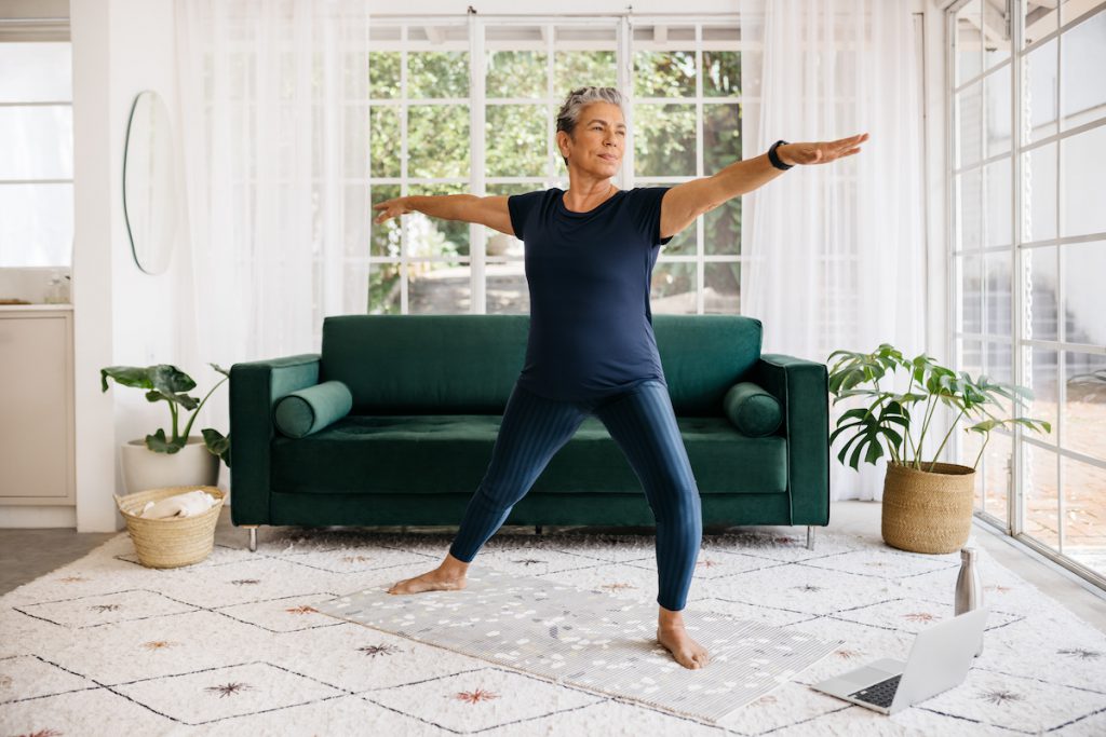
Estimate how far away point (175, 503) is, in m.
3.332
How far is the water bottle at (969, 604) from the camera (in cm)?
226.0
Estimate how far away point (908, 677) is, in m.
2.109
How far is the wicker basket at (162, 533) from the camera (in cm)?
326.6
